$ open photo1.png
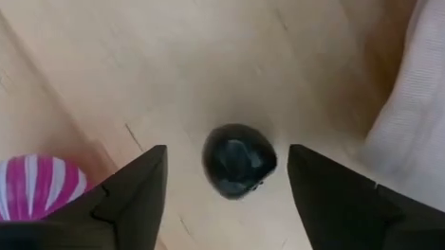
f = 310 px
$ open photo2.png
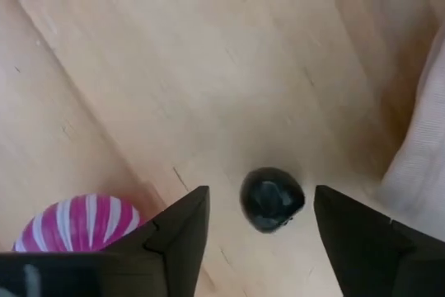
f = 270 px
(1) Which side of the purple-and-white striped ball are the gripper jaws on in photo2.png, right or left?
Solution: right
